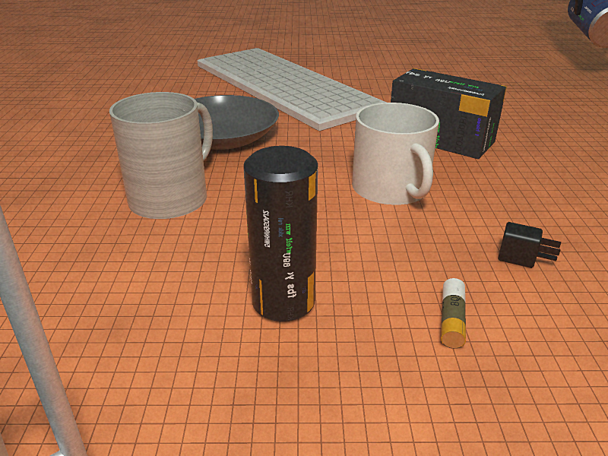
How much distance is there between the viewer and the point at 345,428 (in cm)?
36.2

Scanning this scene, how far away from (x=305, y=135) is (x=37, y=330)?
0.556m

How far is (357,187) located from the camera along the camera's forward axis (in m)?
0.616

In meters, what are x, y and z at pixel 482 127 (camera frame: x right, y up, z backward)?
(0.216, 0.122, -0.670)

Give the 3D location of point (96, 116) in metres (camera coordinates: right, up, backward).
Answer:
(-0.302, 0.162, -0.804)

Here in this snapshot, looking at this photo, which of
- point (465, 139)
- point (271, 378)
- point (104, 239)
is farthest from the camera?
point (465, 139)

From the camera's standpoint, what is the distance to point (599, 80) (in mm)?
946

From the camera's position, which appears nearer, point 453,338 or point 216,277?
point 453,338

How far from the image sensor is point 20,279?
0.718 feet

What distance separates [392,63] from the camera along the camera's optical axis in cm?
102.4

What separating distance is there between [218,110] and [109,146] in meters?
0.159

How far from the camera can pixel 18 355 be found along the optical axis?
415 millimetres

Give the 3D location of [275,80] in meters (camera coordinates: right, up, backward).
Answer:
(-0.046, 0.236, -0.887)

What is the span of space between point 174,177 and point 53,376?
32.6cm

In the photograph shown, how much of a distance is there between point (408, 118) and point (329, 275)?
0.235 meters

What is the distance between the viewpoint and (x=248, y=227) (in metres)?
0.410

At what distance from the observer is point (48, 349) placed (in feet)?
0.797

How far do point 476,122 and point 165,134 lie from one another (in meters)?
0.373

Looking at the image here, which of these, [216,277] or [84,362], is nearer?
[84,362]

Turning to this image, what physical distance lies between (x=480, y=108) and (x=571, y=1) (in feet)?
1.473

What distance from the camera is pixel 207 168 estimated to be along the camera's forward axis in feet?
2.196

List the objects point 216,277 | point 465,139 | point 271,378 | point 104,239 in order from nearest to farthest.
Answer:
point 271,378
point 216,277
point 104,239
point 465,139
